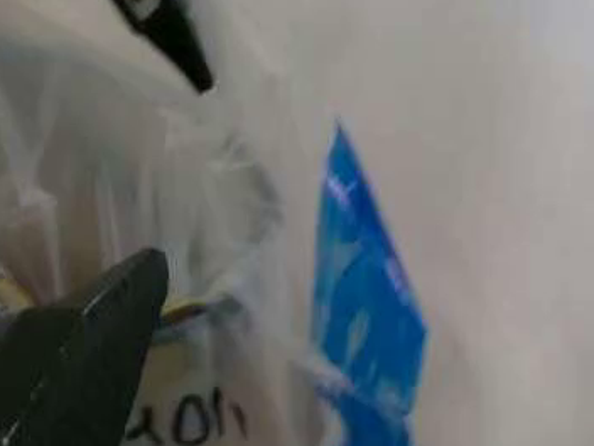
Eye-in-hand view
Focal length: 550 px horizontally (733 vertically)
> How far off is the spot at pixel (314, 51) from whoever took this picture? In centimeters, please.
55.8 cm.
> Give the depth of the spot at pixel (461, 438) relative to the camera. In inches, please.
I'd say 19.9 in.
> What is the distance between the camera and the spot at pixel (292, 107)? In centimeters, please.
The spot at pixel (292, 107) sits about 58.3 cm away.
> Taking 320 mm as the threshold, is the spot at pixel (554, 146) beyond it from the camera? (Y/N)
Y
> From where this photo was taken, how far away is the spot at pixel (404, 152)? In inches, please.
It's 20.0 in away.
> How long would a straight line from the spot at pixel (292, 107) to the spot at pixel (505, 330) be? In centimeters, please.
Roughly 27.2 cm in a straight line.
